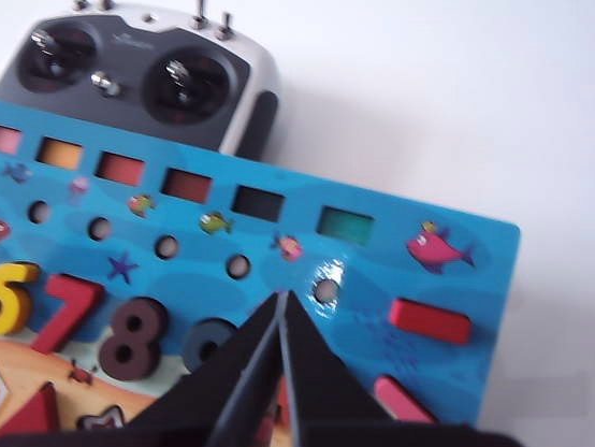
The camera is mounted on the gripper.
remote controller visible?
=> Yes
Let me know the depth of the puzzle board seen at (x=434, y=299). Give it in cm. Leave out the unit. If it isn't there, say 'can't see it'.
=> 22.2
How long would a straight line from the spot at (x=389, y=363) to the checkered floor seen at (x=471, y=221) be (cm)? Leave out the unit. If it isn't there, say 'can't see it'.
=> can't see it
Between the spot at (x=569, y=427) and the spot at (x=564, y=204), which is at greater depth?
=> spot at (x=564, y=204)
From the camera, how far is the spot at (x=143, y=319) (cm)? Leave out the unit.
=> 23.9
